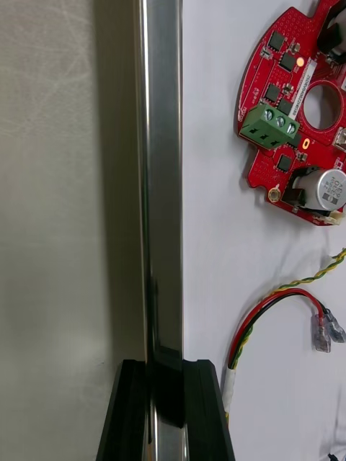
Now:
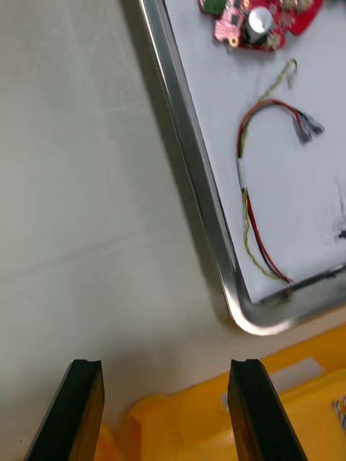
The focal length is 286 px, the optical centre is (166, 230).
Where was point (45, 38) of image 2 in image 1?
[62, 84]
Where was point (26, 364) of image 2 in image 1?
out of view
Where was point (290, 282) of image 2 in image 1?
out of view
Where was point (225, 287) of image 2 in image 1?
out of view
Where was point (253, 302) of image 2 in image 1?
out of view
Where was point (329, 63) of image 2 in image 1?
out of view
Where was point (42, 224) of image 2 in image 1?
out of view
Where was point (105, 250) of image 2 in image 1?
out of view
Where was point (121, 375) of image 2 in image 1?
out of view
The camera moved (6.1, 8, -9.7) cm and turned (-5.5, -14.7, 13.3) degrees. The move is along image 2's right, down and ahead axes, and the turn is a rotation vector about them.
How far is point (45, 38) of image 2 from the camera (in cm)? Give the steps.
Match in image 1: (62, 84)
Lens distortion: small
With the camera's turn undone = (62, 84) rotated by (5.5, 14.7, -13.3) degrees = (103, 79)
Parallax in x = 103 − 45 = 58 px
Pixels from centre = 103 − 166 = -63 px
Depth = (focal length × move right − pixels from centre × move ahead) / parallax = (286 × 6.1 − (-63) × (-9.7)) / 58 = (1744.6 − 611.1) / 58 = 1133.5 / 58 = 19.5 cm
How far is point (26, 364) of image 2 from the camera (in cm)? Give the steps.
Match in image 1: out of view, so can't triangulate
Depth ≈ 23.5 cm
